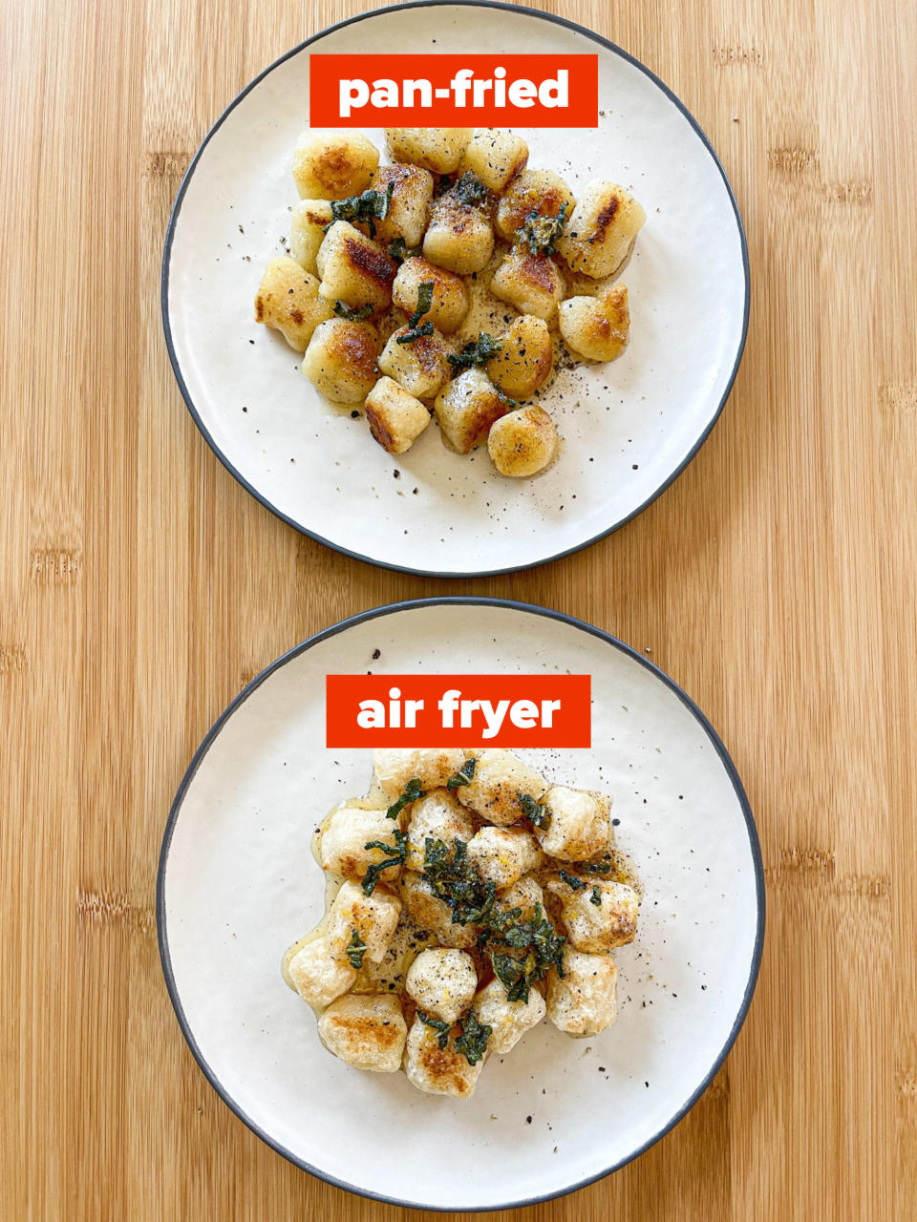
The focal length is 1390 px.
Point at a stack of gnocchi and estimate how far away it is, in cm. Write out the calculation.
Pixel: (449, 284)
Edge pixels: (291, 237), (625, 336)
Apparent size = sqrt((625 - 291)**2 + (336 - 237)**2) = 348 px
Real size ~ 12.6 cm
Depth = focal length * real size / apparent size = 1390 * 12.6 / 348 = 50.3 cm
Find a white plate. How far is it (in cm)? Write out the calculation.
Pixel: (548, 1073)
Edge pixels: (157, 897), (758, 946)
Apparent size = sqrt((758 - 157)**2 + (946 - 897)**2) = 603 px
Real size ~ 21.5 cm
Depth = focal length * real size / apparent size = 1390 * 21.5 / 603 = 49.6 cm
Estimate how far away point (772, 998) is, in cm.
51.9
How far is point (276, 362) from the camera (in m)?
0.510
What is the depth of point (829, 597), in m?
0.527
